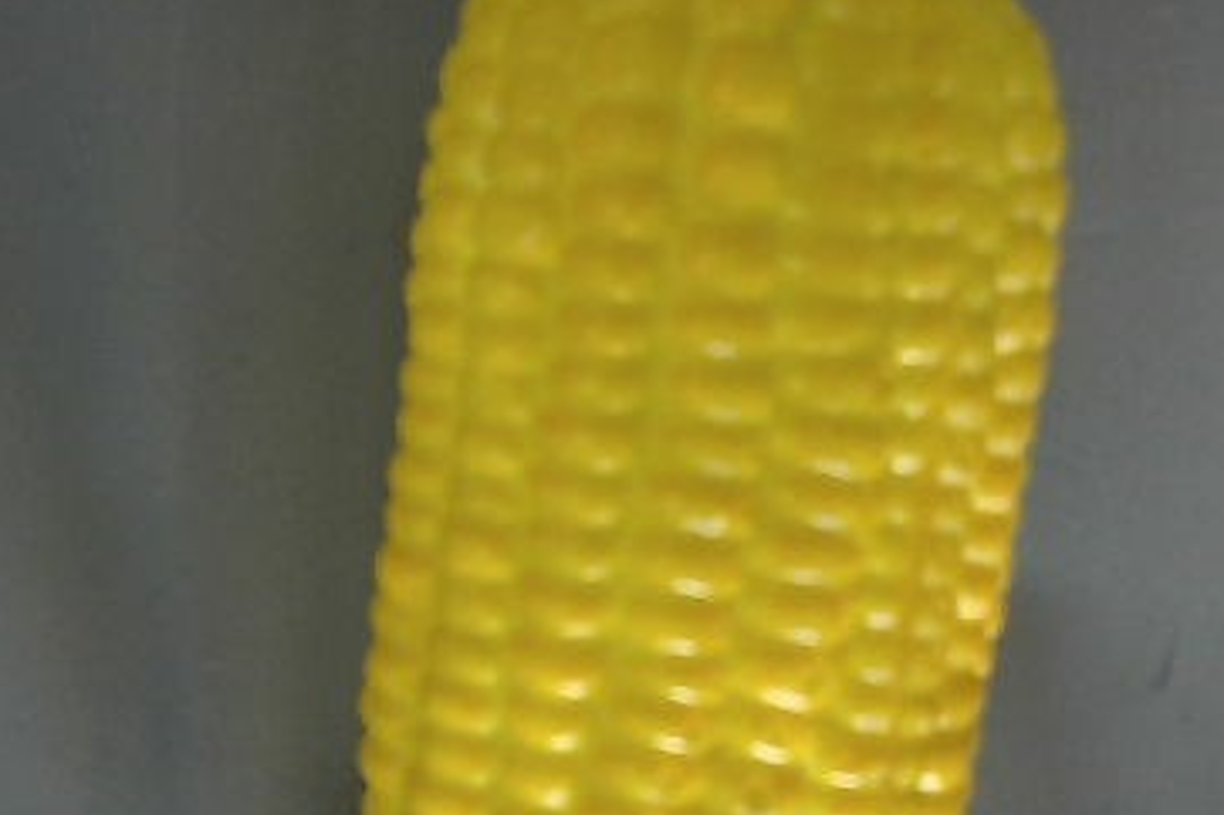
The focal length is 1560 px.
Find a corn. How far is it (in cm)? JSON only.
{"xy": [745, 187], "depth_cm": 10.5}
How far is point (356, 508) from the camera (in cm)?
14.9
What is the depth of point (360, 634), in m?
0.15
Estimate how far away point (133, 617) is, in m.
0.15
